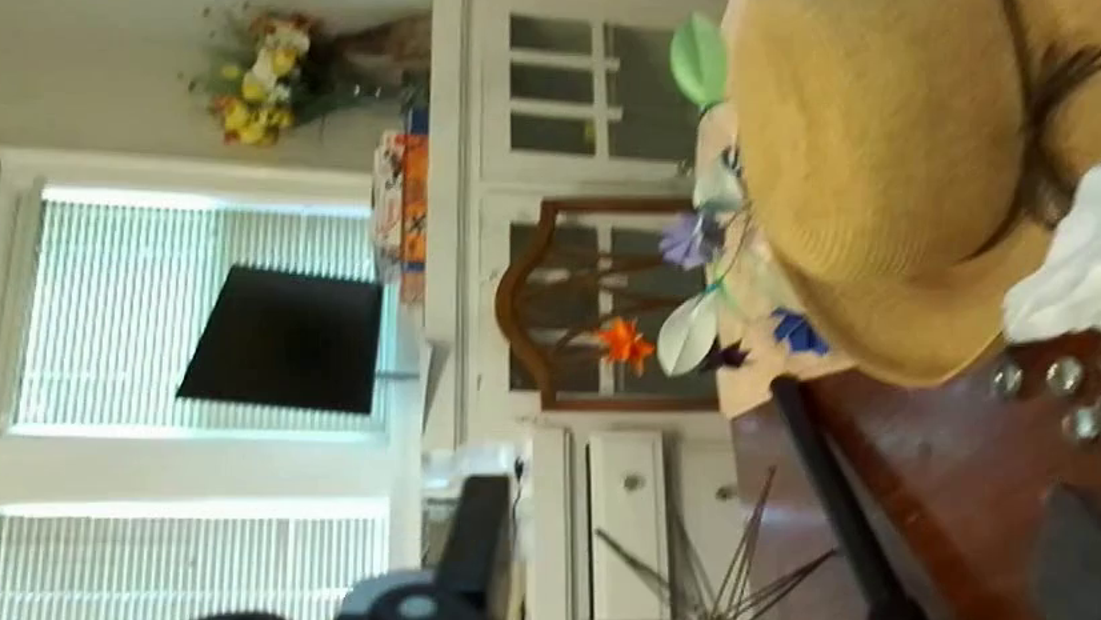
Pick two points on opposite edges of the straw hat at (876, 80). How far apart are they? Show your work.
Actual size ≈ 14.9 cm
Edge pixels: (742, 16), (1023, 150)
Size in the image = √((1023 - 742)² + (150 - 16)²) = 311 px
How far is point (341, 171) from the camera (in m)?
2.42
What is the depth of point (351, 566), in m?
2.20
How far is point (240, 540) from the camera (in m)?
2.18
